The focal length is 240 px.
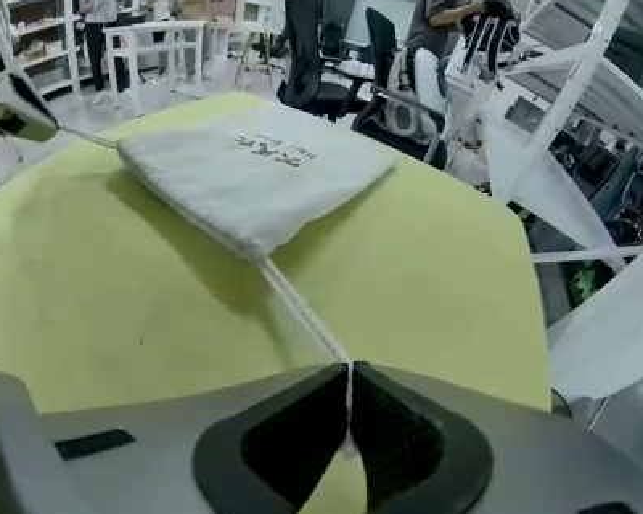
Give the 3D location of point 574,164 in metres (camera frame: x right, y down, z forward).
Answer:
(2.012, -0.738, 1.264)

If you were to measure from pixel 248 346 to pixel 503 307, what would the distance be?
23.1 centimetres

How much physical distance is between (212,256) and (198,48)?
9.184 ft

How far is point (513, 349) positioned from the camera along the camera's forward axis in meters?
0.169

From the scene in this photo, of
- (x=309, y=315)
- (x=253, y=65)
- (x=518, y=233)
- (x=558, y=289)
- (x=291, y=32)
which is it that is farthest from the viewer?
(x=253, y=65)

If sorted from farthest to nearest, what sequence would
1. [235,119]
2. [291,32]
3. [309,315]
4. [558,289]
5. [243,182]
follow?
1. [291,32]
2. [558,289]
3. [235,119]
4. [243,182]
5. [309,315]

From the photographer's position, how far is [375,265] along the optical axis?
0.689ft

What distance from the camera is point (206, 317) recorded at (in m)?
0.159

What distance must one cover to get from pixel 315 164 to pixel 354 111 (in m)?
1.380

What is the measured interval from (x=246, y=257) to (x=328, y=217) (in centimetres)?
9.4

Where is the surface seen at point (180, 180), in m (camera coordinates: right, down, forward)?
(-0.135, -0.071, 0.213)

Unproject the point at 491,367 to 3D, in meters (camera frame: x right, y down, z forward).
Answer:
(0.132, 0.090, 0.157)

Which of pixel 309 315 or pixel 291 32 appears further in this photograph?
pixel 291 32

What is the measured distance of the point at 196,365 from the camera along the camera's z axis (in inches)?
5.43

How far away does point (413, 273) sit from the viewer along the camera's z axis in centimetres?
21.1

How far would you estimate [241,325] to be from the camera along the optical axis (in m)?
0.160

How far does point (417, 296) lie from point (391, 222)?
0.092 meters

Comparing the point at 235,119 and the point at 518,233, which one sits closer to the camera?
the point at 518,233

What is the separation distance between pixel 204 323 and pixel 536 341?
286 millimetres

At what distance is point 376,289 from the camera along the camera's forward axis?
19.5cm

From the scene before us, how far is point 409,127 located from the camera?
103.4 cm

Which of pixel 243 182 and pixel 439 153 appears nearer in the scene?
pixel 243 182

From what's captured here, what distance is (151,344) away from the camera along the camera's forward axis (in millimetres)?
140
